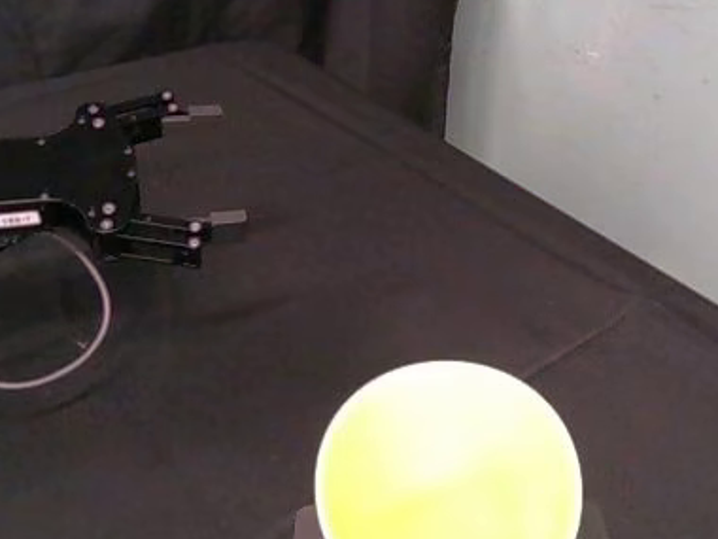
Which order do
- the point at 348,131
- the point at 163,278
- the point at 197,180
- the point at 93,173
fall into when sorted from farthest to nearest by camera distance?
the point at 348,131 → the point at 197,180 → the point at 163,278 → the point at 93,173

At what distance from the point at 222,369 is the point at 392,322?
0.364 ft

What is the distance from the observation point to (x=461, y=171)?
634 millimetres

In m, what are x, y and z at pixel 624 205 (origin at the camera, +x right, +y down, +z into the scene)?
(0.316, -0.076, 0.871)

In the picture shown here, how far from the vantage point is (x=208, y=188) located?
0.613 metres

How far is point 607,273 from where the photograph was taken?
51.8 centimetres

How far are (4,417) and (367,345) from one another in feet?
0.682

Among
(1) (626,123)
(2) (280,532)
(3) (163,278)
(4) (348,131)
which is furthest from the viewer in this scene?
(1) (626,123)

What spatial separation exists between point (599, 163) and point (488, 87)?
8.07 inches

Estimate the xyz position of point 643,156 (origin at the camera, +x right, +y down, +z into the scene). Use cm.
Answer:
(32.0, -12.7, 82.3)

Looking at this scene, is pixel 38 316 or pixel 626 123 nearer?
pixel 38 316

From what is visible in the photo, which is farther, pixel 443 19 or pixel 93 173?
pixel 443 19

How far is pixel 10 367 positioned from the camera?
1.468 ft

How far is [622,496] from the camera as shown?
36.8 cm

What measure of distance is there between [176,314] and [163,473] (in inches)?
5.00

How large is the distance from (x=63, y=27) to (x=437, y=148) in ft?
1.317

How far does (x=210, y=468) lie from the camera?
38.7 centimetres

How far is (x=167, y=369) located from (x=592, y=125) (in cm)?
62.1

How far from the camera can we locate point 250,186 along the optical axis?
0.613 m

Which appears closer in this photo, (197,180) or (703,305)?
(703,305)

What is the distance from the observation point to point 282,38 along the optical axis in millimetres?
897

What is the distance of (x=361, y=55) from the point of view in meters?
0.951

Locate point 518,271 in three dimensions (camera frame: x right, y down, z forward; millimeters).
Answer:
(113, 2, 521)
